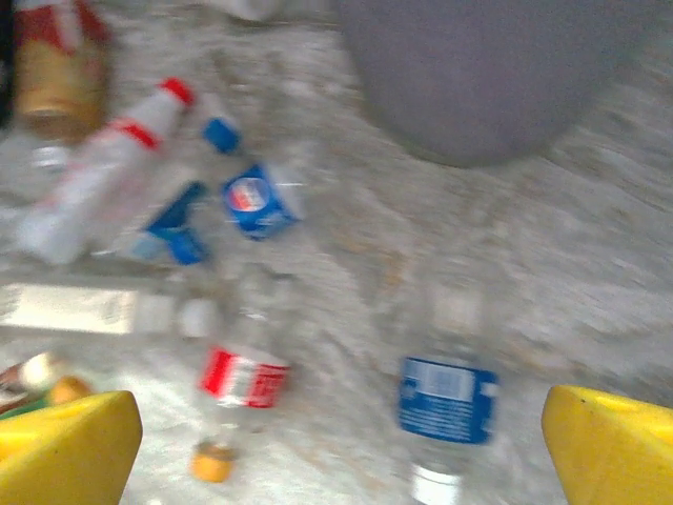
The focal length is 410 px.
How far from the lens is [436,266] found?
0.333m

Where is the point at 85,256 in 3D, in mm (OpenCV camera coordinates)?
(-251, 3, 406)

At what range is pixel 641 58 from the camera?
336 mm

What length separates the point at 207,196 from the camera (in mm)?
359

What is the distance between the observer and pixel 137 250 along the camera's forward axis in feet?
1.205

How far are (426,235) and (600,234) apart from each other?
132 mm

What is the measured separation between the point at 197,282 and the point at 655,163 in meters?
0.392

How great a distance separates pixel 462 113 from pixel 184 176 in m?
0.232

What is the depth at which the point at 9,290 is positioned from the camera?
1.127 ft

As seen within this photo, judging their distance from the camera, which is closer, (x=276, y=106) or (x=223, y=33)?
(x=276, y=106)

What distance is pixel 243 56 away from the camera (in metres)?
0.421

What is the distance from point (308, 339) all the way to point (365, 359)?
5.0cm

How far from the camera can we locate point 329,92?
0.390 metres

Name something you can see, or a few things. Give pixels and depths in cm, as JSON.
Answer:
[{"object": "blue-label bottle", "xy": [447, 398], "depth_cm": 25.1}]

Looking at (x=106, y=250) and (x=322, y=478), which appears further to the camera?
(x=106, y=250)

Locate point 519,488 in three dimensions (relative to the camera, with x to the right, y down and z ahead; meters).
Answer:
(0.128, 0.166, 0.286)

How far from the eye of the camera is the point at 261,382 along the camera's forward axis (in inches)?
11.37

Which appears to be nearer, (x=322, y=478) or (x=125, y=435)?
(x=125, y=435)
